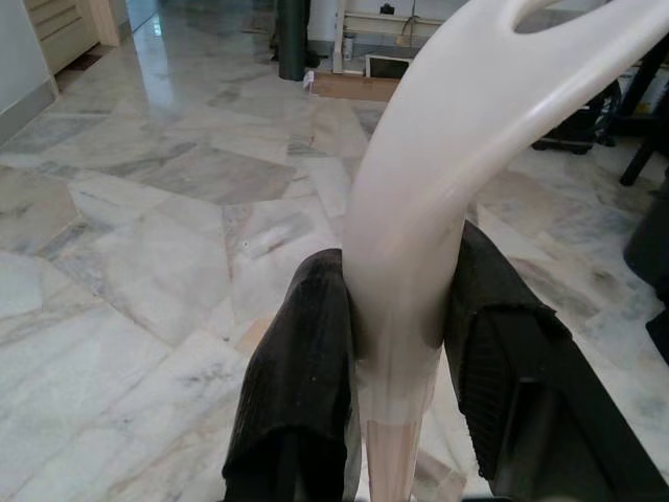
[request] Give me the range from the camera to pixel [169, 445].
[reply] 74.5 cm
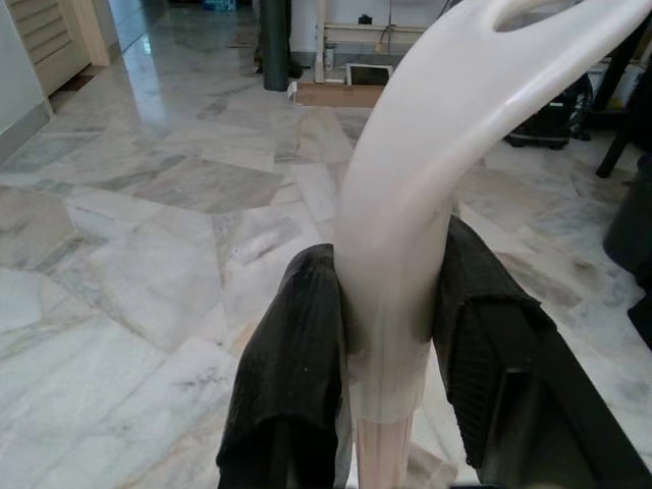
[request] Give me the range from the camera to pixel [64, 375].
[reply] 84.5 cm
